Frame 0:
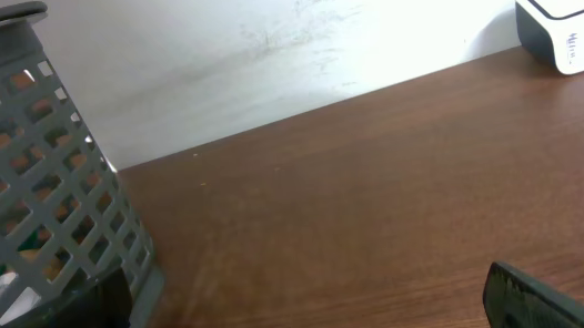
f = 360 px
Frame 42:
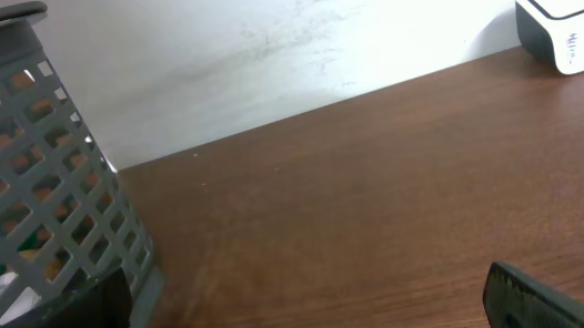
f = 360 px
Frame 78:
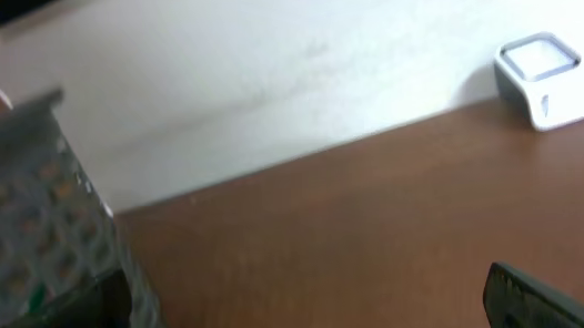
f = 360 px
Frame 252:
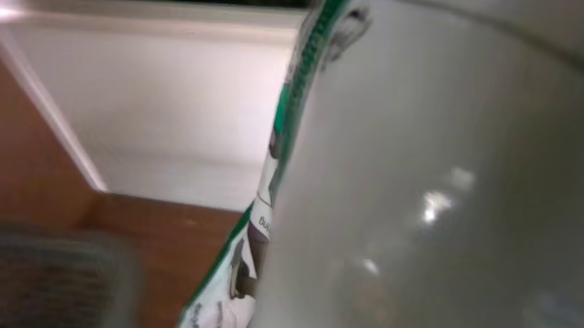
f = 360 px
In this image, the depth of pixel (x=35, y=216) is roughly 0.65 metres.
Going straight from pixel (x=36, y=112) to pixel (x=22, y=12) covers 0.17 metres.
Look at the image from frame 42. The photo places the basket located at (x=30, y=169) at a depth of 0.26 metres.
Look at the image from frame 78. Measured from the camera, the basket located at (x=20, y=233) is 0.26 metres away.
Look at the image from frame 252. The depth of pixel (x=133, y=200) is 0.77 metres.
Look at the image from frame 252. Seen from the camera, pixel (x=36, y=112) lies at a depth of 0.64 metres.
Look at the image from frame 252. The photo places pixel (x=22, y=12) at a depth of 0.55 metres.
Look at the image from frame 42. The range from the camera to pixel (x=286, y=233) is 0.38 metres.
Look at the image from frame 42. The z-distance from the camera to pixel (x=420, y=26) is 0.54 metres.
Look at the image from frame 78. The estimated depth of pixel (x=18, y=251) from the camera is 0.25 metres.
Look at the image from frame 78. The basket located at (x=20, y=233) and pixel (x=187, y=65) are 0.41 metres apart.
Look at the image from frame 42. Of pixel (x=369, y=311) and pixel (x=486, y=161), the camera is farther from pixel (x=486, y=161).
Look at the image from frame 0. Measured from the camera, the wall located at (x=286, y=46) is 0.59 metres away.
